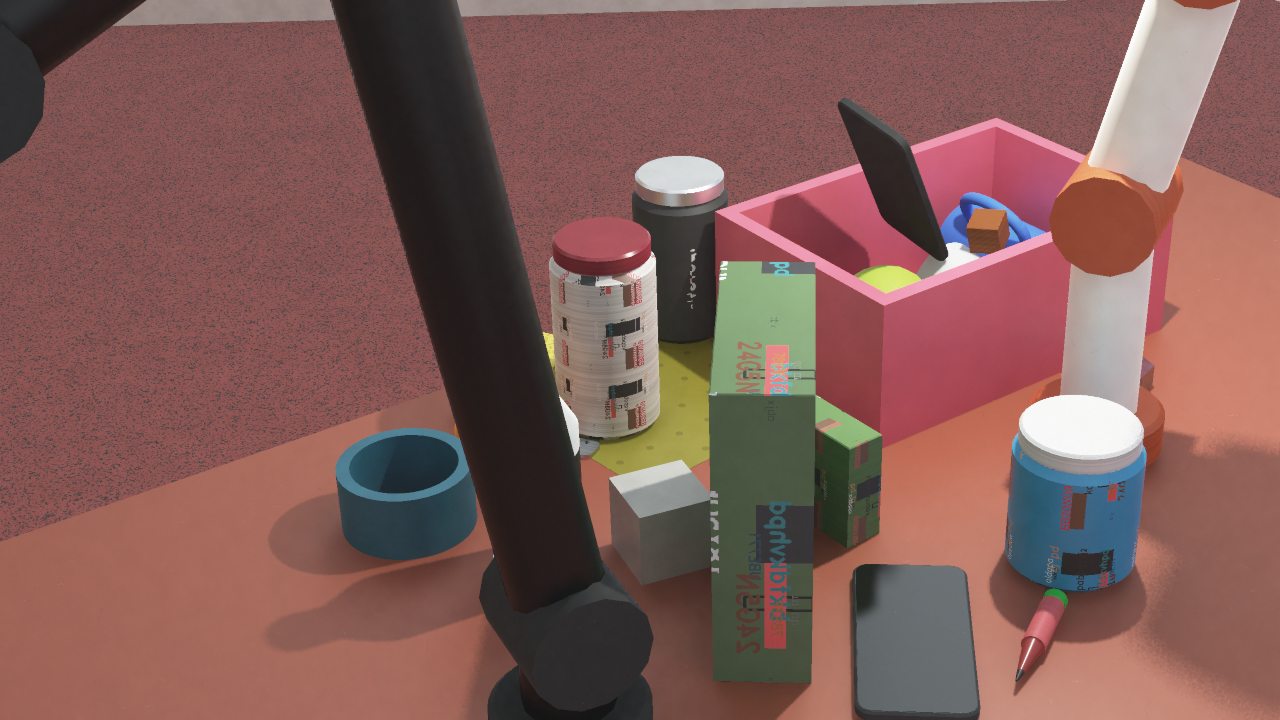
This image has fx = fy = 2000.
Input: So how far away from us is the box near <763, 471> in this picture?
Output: The box near <763, 471> sits about 1.16 meters away.
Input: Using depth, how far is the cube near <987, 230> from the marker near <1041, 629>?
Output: About 0.41 meters apart.
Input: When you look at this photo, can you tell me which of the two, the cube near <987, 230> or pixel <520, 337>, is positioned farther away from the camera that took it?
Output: The cube near <987, 230> is further away.
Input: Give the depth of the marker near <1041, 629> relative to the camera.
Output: Estimated at 1.25 meters.
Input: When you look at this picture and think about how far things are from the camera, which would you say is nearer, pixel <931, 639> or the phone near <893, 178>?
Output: The nearer one is pixel <931, 639>.
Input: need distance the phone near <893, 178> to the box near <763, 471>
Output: They're about 0.43 meters apart.
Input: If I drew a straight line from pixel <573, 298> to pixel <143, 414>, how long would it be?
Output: Somewhere around 1.54 meters.
